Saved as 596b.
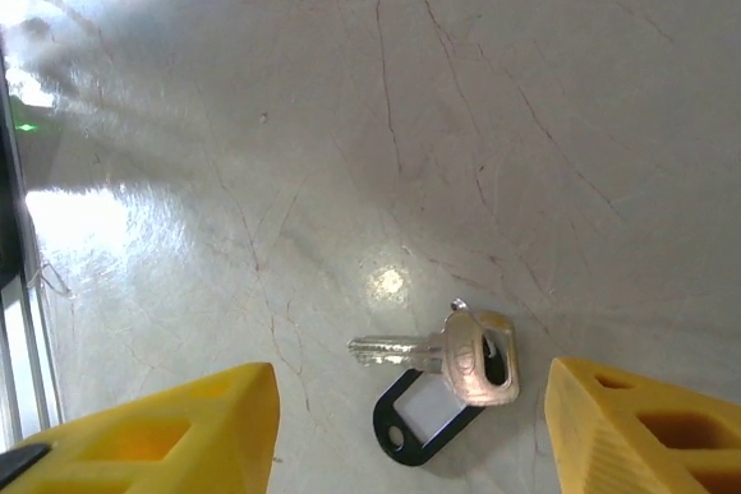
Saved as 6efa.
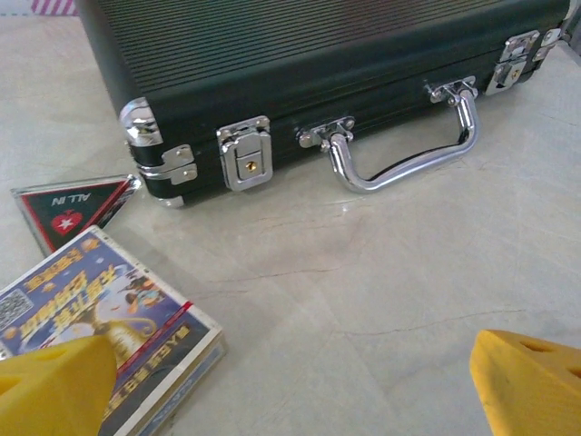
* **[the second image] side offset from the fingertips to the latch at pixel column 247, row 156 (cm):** 2.2 left
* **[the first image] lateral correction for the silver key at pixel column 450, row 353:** right
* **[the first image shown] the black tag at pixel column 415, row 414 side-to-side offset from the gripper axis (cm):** 0.2 right
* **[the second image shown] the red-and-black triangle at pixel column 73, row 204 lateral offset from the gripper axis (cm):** 12.0 left
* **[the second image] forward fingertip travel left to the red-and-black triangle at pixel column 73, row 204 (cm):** 11.2
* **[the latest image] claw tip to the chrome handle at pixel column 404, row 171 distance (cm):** 15.2
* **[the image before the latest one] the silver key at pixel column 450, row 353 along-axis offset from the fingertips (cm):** 3.6
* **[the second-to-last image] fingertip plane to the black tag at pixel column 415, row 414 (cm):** 3.4
